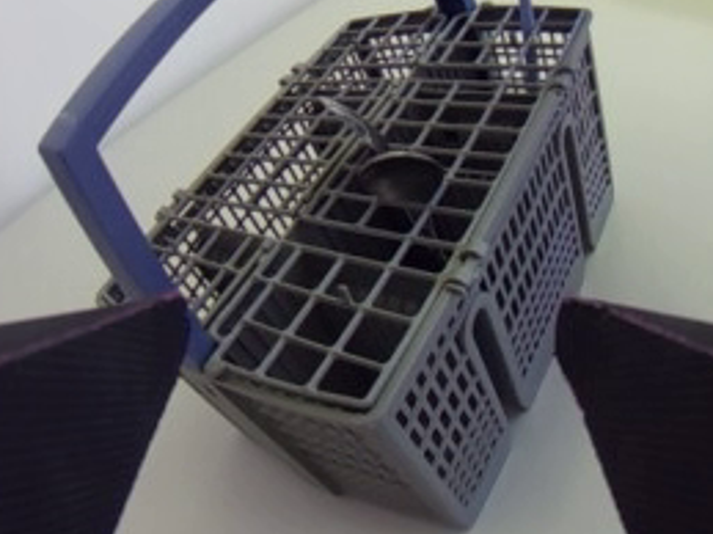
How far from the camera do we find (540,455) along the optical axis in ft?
0.850

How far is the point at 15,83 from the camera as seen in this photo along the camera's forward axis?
1.896 feet

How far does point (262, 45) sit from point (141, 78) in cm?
55.0

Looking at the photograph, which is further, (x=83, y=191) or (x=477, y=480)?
(x=477, y=480)

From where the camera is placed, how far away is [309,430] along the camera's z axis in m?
0.210

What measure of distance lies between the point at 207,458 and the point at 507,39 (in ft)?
0.873

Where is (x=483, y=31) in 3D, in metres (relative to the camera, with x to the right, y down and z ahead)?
(0.062, -0.114, 0.285)

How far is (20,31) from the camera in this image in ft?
1.821

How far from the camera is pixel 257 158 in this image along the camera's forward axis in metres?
0.274

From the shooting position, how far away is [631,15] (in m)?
0.449

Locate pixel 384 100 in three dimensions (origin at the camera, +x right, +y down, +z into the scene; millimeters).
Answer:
(12, -72, 264)

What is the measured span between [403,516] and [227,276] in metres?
0.134

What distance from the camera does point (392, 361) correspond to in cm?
17.2

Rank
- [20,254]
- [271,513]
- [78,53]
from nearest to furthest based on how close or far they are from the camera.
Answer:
[271,513] → [20,254] → [78,53]

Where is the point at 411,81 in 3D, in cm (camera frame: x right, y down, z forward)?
(2.4, -8.2, 26.8)

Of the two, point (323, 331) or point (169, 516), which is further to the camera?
point (169, 516)

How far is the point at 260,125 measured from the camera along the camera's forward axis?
29.7cm

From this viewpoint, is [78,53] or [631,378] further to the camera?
[78,53]

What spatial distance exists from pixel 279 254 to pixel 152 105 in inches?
21.14

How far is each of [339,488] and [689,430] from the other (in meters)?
0.225

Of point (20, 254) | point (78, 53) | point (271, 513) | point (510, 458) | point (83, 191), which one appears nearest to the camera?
point (83, 191)

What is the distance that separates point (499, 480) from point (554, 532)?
0.036 m

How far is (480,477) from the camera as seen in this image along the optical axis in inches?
9.59
